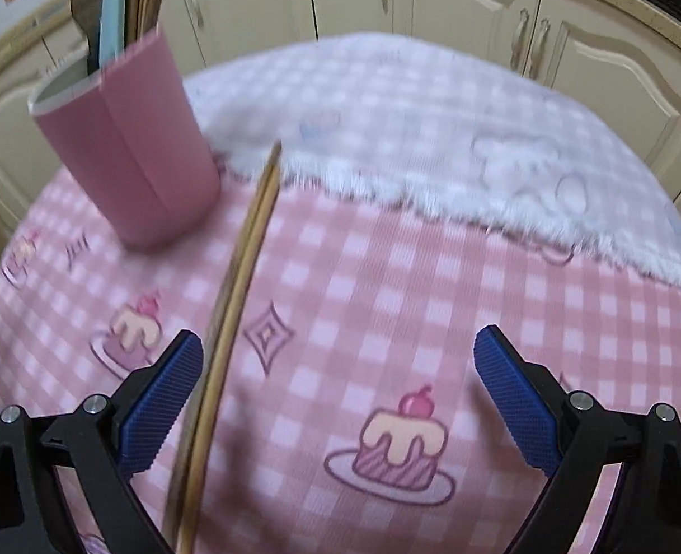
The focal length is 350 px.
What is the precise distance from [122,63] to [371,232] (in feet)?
0.476

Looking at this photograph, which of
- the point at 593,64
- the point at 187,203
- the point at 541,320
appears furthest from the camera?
the point at 593,64

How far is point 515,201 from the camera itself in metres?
0.178

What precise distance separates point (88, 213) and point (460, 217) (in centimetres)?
25.6

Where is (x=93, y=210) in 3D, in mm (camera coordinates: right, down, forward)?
(-184, -43, 206)

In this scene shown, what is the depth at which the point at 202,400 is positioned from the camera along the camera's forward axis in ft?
0.458

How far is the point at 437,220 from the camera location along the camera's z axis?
17.9 cm

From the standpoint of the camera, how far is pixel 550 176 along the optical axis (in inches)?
7.23

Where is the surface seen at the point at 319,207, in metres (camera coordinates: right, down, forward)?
(-0.012, -0.038, 0.189)

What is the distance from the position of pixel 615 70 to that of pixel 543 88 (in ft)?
1.215

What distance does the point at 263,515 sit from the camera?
0.120m

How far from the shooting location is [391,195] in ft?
0.610

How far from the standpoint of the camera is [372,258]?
0.567ft

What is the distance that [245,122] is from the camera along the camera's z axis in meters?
0.229

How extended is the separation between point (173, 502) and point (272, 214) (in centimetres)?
16.1

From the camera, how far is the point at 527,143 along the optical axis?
0.198 metres

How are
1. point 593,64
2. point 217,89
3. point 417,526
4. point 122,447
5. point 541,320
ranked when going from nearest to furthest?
point 122,447 → point 417,526 → point 541,320 → point 217,89 → point 593,64

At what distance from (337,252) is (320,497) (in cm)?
11.8

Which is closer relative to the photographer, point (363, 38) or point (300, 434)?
point (300, 434)

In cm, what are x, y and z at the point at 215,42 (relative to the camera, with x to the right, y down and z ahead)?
(-40.2, -72.6, 85.3)

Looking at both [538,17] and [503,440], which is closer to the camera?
[503,440]

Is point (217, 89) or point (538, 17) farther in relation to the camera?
point (538, 17)

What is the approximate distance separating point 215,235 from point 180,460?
0.401 ft
